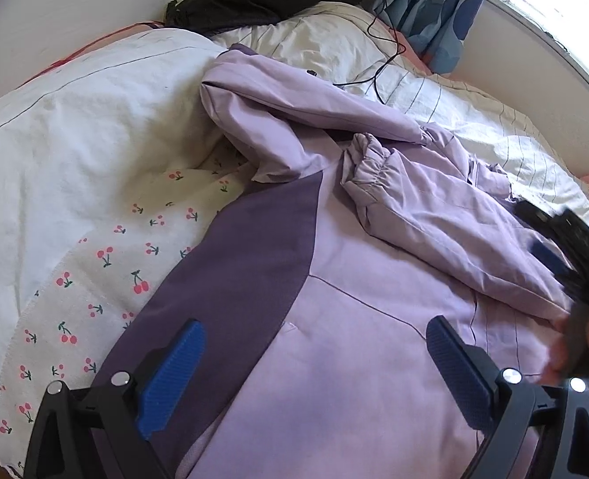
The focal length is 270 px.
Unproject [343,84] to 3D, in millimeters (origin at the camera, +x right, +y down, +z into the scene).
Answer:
(105, -350, 538)

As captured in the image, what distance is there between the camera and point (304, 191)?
0.823ft

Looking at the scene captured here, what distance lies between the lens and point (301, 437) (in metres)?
0.13

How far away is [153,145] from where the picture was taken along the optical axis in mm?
240

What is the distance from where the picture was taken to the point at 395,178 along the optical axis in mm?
249

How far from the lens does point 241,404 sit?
13.5 cm

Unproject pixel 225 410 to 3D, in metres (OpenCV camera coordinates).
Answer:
(-0.043, 0.100, 0.135)

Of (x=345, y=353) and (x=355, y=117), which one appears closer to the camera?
(x=345, y=353)

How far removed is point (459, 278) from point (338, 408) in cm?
18.1

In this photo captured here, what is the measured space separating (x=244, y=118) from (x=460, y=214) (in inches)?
9.58

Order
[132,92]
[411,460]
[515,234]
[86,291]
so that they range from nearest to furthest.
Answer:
[411,460] < [86,291] < [132,92] < [515,234]

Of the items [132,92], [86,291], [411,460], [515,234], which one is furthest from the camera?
[515,234]

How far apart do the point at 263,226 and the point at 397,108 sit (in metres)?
0.50

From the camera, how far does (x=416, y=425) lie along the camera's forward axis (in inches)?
5.74

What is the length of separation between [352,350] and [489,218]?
23.8 centimetres

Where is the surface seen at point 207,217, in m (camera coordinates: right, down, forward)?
(-0.077, -0.020, 0.234)

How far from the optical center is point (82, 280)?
0.545 ft

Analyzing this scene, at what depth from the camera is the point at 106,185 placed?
0.654 ft

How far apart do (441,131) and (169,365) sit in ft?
1.54

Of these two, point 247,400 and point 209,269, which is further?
point 209,269

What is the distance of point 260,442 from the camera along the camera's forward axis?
0.12m

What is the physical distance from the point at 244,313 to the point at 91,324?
12.2cm

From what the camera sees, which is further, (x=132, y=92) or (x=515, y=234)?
(x=515, y=234)
